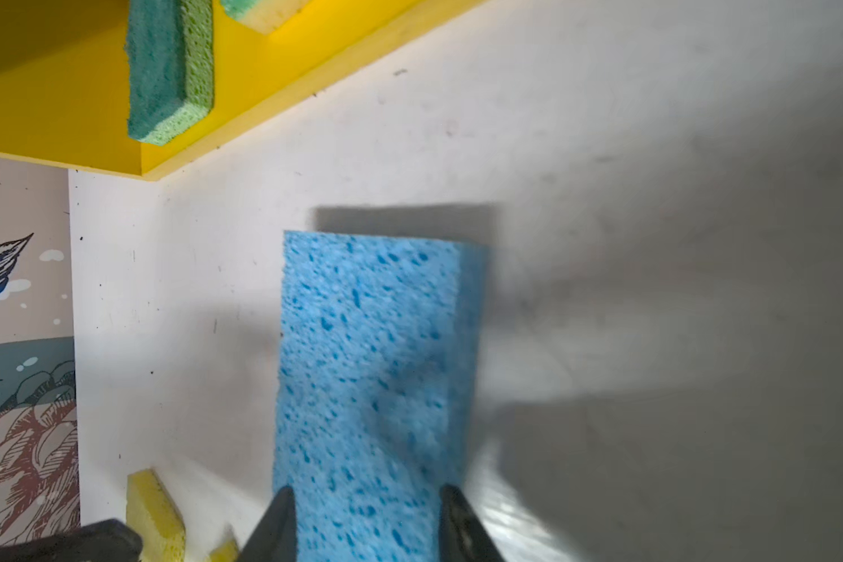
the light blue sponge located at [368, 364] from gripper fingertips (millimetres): 36
